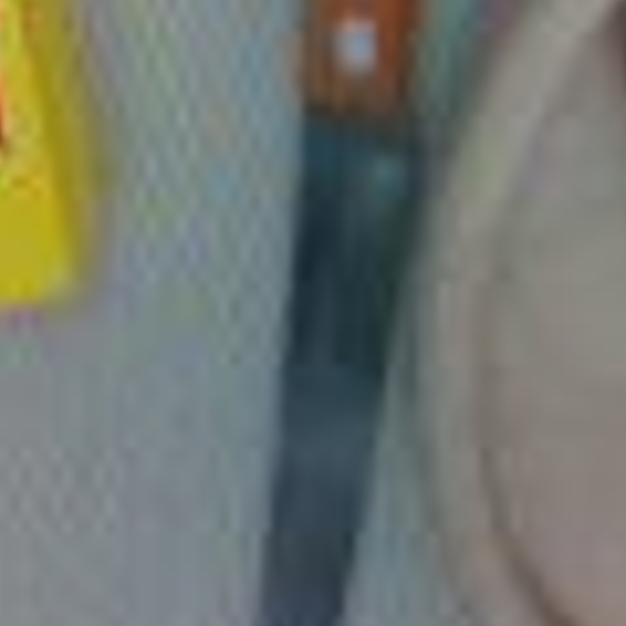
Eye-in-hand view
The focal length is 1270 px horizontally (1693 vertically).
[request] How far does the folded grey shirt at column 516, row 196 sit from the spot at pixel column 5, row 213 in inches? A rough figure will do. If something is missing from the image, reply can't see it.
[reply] can't see it
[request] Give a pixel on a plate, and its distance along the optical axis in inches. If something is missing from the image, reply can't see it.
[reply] column 547, row 526, 8 in
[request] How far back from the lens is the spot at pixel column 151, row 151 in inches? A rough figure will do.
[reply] It's about 7 in away.
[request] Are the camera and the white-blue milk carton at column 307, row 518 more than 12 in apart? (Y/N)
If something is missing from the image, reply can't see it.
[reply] can't see it
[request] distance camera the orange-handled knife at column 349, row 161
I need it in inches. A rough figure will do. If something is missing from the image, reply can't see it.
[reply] 7 in.
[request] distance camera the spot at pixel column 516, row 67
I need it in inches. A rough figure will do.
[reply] It's about 7 in away.
